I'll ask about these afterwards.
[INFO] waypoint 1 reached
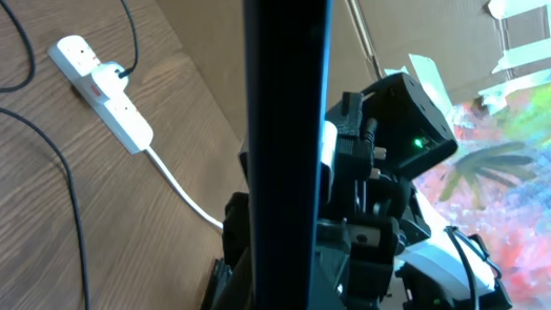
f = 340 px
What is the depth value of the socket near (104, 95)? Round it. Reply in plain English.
51 centimeters, roughly.

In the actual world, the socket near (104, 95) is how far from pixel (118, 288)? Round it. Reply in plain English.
They're about 28 centimeters apart.

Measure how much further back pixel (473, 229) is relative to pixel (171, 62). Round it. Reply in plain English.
About 33 centimeters.

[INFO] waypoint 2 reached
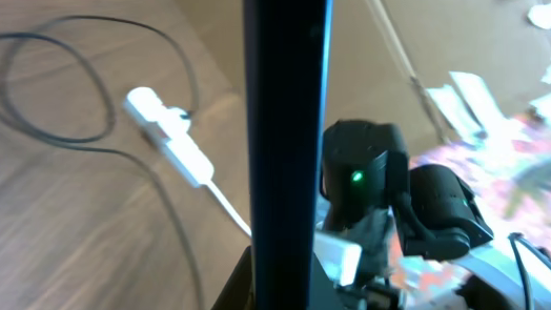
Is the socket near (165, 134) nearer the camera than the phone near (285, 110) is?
no

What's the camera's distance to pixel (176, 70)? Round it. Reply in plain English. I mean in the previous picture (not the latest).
Approximately 81 centimeters.

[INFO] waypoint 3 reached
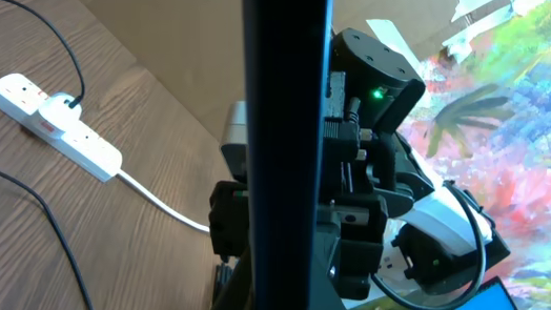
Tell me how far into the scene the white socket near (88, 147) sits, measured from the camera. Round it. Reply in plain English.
I'd estimate 55 centimeters.

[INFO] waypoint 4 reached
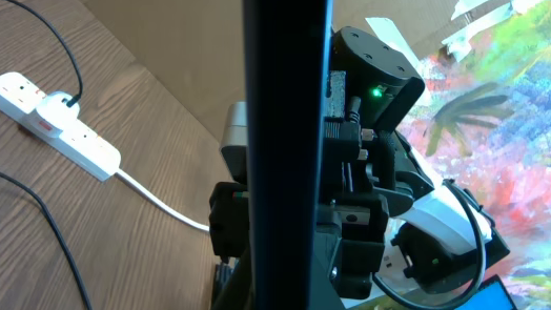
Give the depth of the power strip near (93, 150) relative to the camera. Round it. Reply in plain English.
55 centimeters or so.

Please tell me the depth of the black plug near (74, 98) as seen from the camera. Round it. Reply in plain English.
About 52 centimeters.

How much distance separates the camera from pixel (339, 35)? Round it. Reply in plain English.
Its depth is about 22 centimeters.

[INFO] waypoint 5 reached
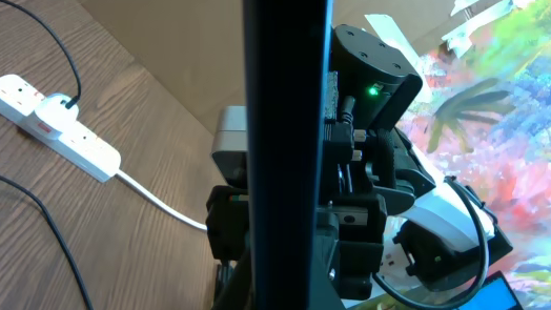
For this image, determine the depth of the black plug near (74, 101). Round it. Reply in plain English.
It's about 52 centimeters away.

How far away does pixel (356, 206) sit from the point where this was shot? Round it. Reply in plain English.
Close to 20 centimeters.

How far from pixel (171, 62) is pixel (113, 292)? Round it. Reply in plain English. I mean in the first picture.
About 53 centimeters apart.

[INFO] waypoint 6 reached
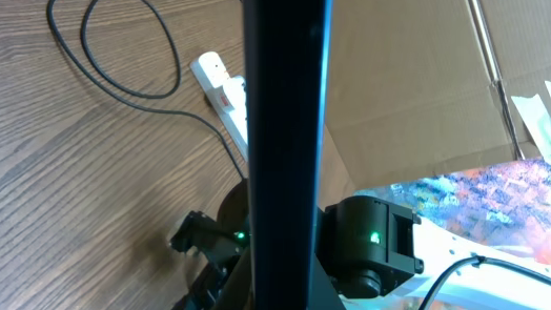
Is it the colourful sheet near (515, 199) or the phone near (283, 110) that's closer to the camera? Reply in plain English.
I'd say the phone.

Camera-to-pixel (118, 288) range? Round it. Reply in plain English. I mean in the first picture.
It's roughly 48 centimeters from the lens.

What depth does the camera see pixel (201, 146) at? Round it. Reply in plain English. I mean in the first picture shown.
Approximately 81 centimeters.

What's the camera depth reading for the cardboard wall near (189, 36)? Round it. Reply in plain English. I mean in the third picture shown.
Approximately 83 centimeters.

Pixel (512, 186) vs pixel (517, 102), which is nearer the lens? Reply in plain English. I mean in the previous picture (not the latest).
pixel (517, 102)

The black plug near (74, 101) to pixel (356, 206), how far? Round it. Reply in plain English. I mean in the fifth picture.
Roughly 49 centimeters.

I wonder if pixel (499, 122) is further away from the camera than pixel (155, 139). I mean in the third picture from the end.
yes

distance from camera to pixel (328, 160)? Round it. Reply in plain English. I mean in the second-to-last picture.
It's roughly 16 centimeters from the lens.

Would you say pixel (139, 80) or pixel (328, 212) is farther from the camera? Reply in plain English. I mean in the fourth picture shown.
Probably pixel (139, 80).

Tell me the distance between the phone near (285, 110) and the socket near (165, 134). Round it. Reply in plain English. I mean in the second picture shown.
I'd say 56 centimeters.

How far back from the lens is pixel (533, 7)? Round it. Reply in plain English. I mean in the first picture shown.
Its depth is about 76 centimeters.

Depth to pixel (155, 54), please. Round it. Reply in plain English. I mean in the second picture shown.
I'd estimate 72 centimeters.

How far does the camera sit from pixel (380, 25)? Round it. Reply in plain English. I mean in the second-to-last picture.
Roughly 84 centimeters from the viewpoint.

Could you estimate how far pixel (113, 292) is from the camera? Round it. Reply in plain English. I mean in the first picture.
I'd estimate 47 centimeters.

